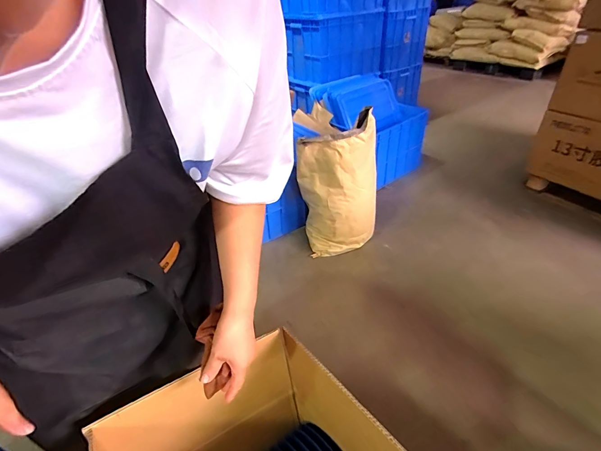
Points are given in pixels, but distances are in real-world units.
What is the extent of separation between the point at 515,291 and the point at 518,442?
2.716 ft

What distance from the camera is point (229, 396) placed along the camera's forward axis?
1.629ft

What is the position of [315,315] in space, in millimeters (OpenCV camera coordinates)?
(58, 346, 1273)

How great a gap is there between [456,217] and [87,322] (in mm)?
1719

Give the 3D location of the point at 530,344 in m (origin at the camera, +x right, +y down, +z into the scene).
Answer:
(0.853, 0.442, 1.220)

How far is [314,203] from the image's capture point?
1.477 m

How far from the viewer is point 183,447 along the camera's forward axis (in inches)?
24.44

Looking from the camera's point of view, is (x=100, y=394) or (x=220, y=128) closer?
(x=220, y=128)

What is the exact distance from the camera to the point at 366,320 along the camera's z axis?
4.152ft

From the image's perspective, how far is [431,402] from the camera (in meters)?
1.006

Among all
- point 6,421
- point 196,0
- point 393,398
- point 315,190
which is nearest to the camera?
point 196,0

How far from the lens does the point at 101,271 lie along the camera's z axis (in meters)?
0.313

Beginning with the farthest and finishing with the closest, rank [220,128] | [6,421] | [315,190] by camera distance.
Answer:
1. [315,190]
2. [6,421]
3. [220,128]

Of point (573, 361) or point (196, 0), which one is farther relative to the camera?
point (573, 361)

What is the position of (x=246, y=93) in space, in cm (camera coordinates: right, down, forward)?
(-4.1, -10.0, 25.0)

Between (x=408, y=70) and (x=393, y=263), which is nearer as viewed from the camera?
(x=393, y=263)

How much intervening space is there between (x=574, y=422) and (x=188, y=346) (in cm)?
105.5

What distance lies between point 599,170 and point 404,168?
2.888ft

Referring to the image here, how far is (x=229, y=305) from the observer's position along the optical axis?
461mm

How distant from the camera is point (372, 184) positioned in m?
1.450

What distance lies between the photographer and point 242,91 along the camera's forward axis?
0.247m

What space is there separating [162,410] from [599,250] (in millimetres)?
1783

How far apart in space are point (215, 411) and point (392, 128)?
1768 mm
